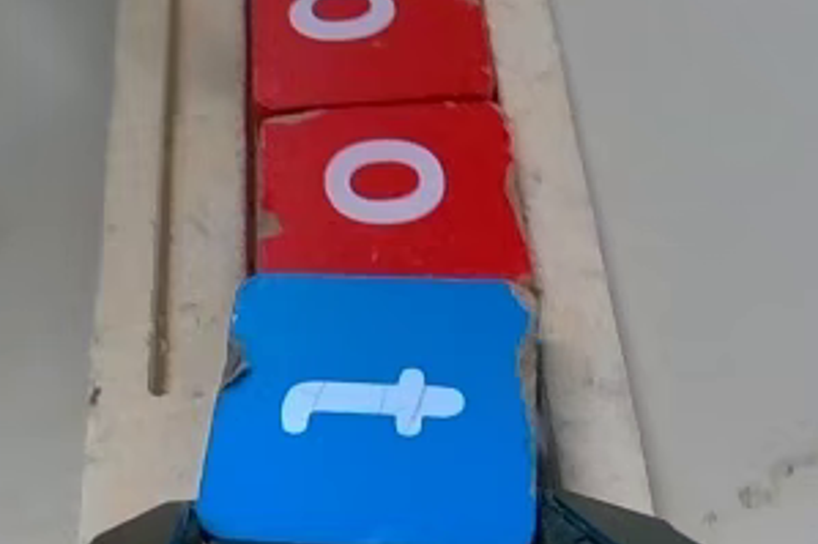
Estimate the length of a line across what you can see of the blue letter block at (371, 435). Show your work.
Real span ≈ 2.8 cm
Opposite edges: (211, 430), (531, 440)
Span in pixels = sqrt((531 - 211)^2 + (440 - 430)^2) = 320 px
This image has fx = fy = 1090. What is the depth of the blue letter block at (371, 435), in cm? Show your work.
Distance = focal length * real span / span in pixels = 1090 * 2.8 / 320 = 9.5 cm
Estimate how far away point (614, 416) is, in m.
0.115
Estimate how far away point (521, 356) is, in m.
0.098
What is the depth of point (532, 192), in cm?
13.1
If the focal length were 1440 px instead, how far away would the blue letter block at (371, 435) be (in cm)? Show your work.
Distance = focal length * real span / span in pixels = 1440 * 2.8 / 320 = 12.6 cm
